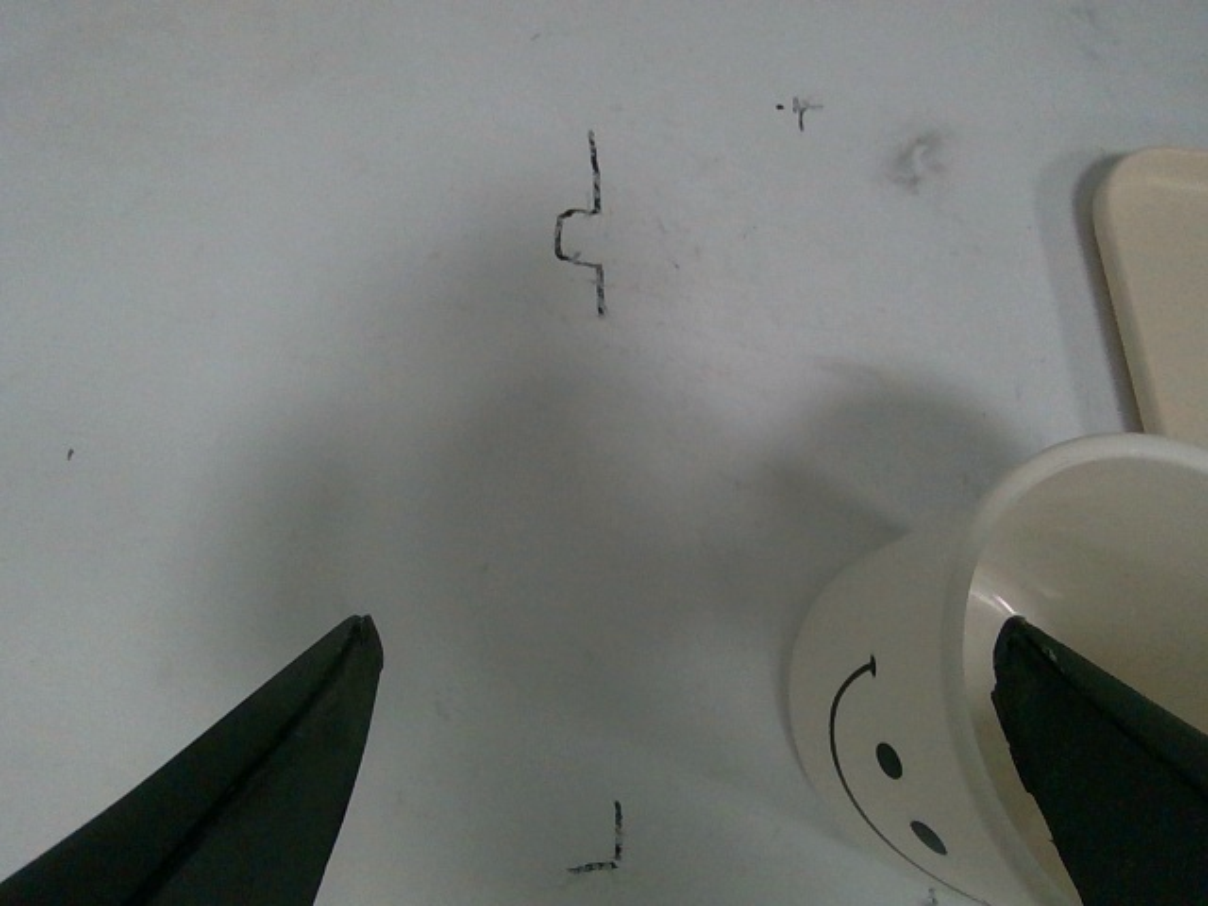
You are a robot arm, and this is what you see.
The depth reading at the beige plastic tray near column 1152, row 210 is 10.8 in.
